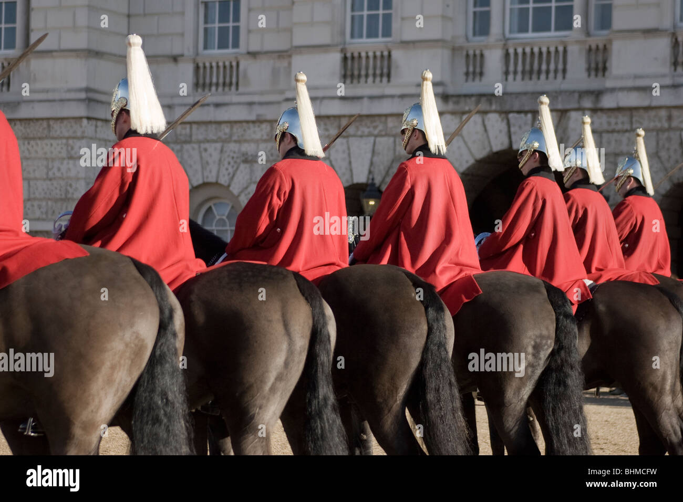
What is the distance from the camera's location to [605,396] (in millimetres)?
14117

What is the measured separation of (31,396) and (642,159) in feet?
25.8

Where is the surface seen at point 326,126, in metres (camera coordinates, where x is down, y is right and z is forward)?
(-1.81, -0.22, 16.39)

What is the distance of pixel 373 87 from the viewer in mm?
16250

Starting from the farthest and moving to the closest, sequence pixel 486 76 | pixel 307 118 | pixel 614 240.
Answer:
pixel 486 76
pixel 614 240
pixel 307 118

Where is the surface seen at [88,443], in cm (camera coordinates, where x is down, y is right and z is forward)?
(75, -99, 443)

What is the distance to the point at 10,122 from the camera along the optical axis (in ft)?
56.6

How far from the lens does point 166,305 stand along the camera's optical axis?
15.5 feet

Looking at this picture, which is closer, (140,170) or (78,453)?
(78,453)

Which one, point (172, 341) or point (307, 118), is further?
point (307, 118)

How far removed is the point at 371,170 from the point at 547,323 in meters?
10.3

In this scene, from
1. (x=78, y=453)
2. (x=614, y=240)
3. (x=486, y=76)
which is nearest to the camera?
(x=78, y=453)

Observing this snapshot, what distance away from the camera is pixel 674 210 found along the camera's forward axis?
1512 cm

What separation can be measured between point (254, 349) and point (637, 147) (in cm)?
695

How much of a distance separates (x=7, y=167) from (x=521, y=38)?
12.1m

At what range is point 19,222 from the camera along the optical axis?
4.78 metres

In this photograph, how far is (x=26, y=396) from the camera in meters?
4.57

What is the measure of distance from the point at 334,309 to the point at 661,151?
32.6ft

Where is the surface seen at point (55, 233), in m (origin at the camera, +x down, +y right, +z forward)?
(-0.12, -2.06, 8.15)

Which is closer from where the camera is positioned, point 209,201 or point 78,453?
point 78,453

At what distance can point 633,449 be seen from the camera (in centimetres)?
955

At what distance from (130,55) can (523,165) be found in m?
3.32

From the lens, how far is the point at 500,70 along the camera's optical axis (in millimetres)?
15812
